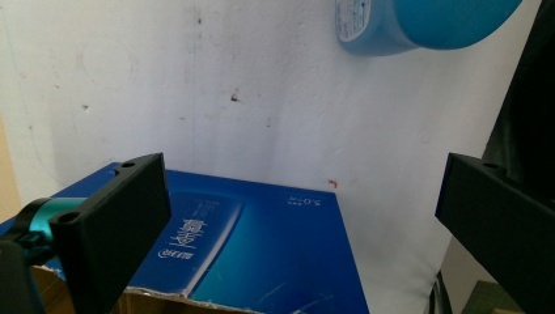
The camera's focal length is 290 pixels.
How far does the camera sit from pixel 7,118?
Roughly 29.7 centimetres.
What distance is there between pixel 29,28 and pixel 291,134?
Roughly 26.8 centimetres.
how far away is pixel 29,28 from the camera in this shot
Roughly 26.7 centimetres.
Which of these is closer to the viewer: pixel 128,259 or pixel 157,138?
Pixel 128,259.
